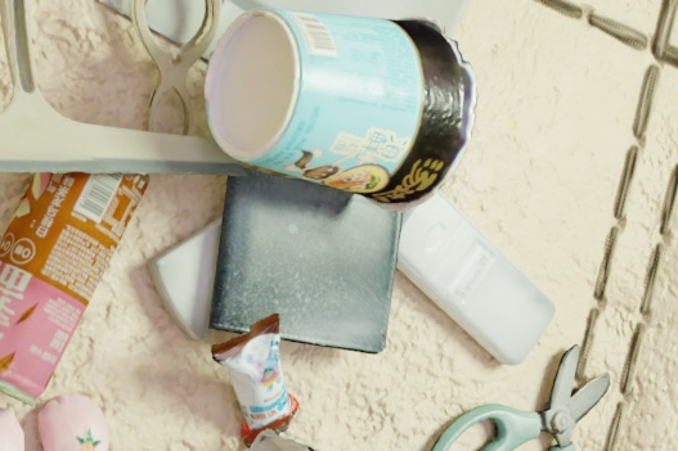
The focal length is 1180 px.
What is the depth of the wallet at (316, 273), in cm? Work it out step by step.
Endpoints: (217, 247), (395, 274)
Actual span ≈ 10.7 cm
Apparent span = √((395 − 217)² + (274 − 247)²) = 180 px
Distance from the camera = focal length × actual span / apparent span = 1180 × 10.7 / 180 = 70.1 cm
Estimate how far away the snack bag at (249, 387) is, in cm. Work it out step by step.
Endpoints: (243, 333), (279, 431)
Actual span ≈ 6.2 cm
Apparent span = √((279 − 243)² + (431 − 333)²) = 104 px
Distance from the camera = focal length × actual span / apparent span = 1180 × 6.2 / 104 = 70.3 cm
